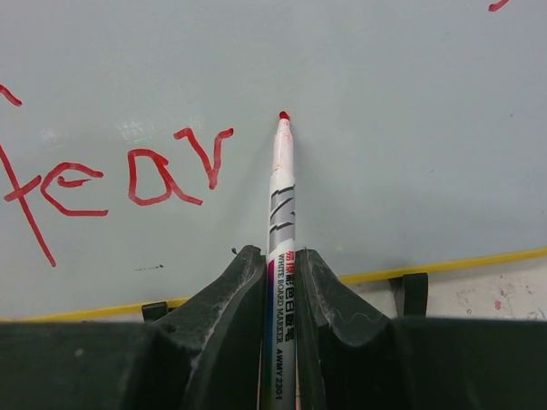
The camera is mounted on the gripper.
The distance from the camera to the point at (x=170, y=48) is 6 inches.
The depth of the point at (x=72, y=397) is 1 inch.
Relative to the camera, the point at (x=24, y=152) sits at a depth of 7 inches.
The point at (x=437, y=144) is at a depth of 7 inches.
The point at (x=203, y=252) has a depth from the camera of 8 inches.
